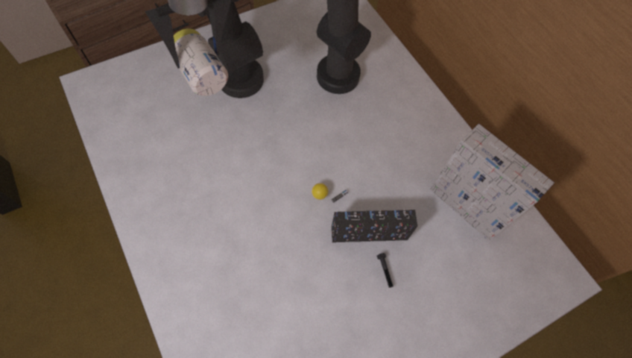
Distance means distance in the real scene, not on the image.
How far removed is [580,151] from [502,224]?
321 millimetres

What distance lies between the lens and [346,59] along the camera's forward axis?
1064 millimetres

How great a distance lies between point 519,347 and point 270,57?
5.050ft

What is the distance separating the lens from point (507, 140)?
4.218 ft

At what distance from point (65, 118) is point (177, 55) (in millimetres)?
1791

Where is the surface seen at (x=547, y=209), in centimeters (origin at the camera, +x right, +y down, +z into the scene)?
(66.2, 8.6, 125.8)

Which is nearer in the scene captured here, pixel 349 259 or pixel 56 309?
pixel 349 259

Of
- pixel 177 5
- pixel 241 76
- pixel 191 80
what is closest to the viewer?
pixel 177 5

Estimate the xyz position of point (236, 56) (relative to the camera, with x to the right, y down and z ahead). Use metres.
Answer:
(-0.189, -0.291, 1.045)

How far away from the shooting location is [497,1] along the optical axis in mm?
1103

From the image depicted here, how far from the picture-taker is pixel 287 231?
39.76 inches

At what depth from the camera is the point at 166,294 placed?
936 millimetres

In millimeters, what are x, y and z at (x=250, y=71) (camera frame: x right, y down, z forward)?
(-170, -276, 1135)

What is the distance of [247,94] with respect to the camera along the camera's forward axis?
3.798 ft

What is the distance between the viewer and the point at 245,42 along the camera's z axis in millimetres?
1045

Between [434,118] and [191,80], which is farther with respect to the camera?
[434,118]

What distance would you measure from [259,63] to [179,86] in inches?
8.83

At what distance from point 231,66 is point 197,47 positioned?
0.30 m

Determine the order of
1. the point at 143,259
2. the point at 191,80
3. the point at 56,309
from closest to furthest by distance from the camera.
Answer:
the point at 191,80, the point at 143,259, the point at 56,309

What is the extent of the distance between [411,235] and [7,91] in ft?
7.57

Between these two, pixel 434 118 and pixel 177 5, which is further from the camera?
pixel 434 118

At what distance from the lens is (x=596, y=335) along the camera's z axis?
1.86 m

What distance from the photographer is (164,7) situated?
0.67m
